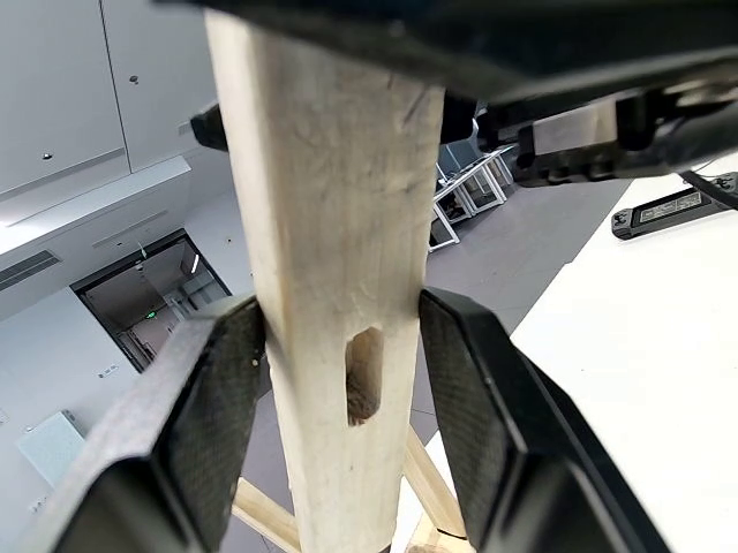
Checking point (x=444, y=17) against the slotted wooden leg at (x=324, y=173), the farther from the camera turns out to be the slotted wooden leg at (x=324, y=173).
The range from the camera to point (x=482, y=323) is 7.0 centimeters.
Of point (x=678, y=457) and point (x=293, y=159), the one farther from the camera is point (x=678, y=457).
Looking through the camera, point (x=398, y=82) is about 6.6 centimeters away.
